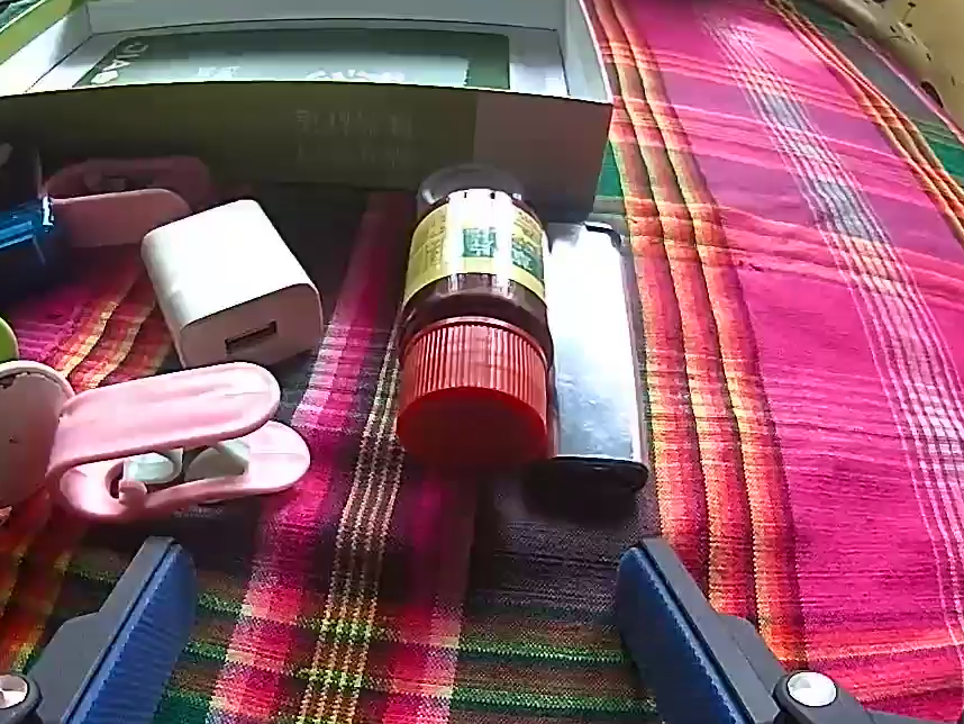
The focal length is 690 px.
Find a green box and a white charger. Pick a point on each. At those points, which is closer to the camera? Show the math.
Green box: at (320, 46), depth ~ 27.8 cm
White charger: at (233, 290), depth ~ 14.5 cm
Comparison: 14.5 < 27.8
Answer: white charger
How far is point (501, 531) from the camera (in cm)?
12.8
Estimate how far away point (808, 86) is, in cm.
28.1
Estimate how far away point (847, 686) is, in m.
0.10
